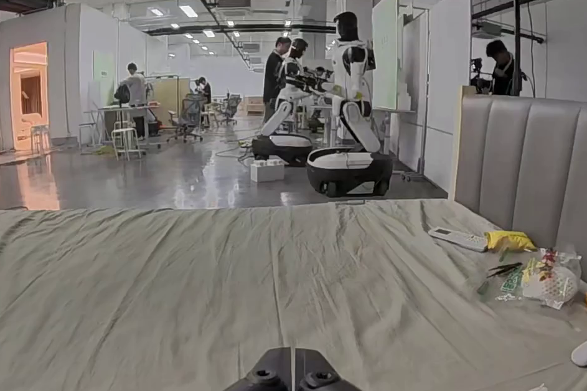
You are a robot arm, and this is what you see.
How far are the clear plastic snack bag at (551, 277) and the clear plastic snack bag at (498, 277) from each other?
About 124 millimetres.
